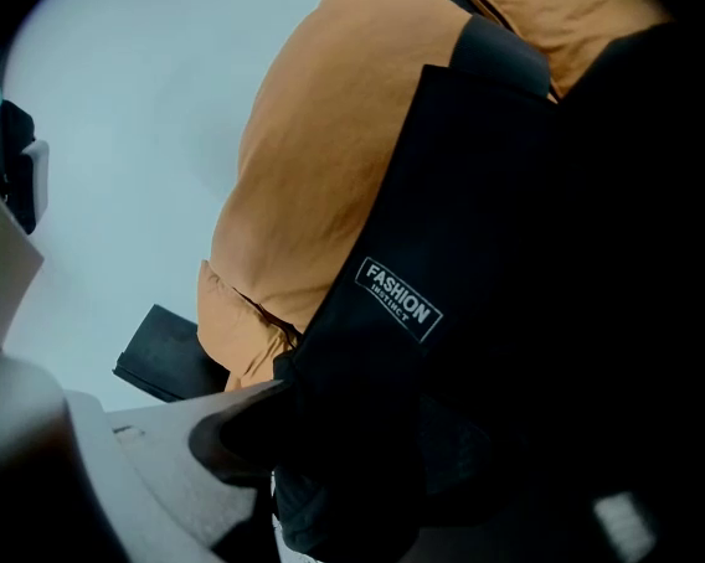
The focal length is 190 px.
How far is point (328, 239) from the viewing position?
0.592 ft

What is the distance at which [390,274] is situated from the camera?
0.092 metres

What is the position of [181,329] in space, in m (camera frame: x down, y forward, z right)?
(0.222, 0.710, -0.834)

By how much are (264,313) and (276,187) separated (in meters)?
0.379

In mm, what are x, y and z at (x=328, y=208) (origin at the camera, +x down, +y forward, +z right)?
(-65, 162, -21)

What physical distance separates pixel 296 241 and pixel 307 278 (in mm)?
46

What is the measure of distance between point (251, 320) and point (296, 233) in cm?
35.0

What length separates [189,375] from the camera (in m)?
0.624

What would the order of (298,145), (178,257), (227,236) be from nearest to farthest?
1. (298,145)
2. (227,236)
3. (178,257)

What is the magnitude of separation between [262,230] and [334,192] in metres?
0.095

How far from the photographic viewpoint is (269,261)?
0.716 feet

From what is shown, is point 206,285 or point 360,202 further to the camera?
point 206,285

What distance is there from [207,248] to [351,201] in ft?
1.743

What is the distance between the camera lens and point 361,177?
0.140 m

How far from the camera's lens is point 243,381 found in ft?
1.647

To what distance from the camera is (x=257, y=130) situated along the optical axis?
14.0cm

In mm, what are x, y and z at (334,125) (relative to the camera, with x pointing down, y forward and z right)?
(-121, 123, -14)

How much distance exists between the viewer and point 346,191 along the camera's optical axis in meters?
0.149

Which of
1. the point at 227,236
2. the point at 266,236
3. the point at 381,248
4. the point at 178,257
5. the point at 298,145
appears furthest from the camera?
the point at 178,257

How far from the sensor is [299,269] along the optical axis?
0.211m

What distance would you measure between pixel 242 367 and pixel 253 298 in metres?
0.331

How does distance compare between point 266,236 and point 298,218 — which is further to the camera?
point 266,236
